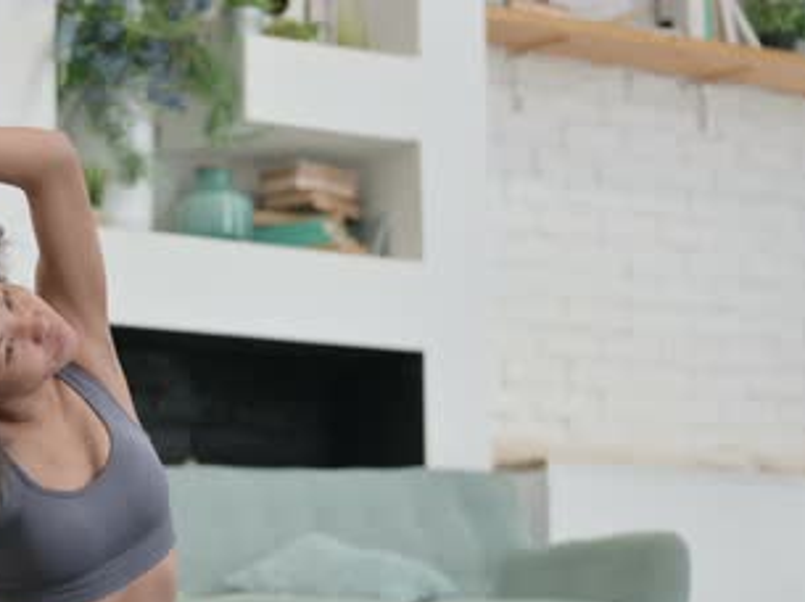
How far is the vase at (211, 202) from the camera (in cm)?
555.5
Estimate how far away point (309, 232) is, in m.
5.66
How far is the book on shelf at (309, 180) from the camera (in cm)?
575.8
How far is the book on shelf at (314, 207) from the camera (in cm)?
575.4
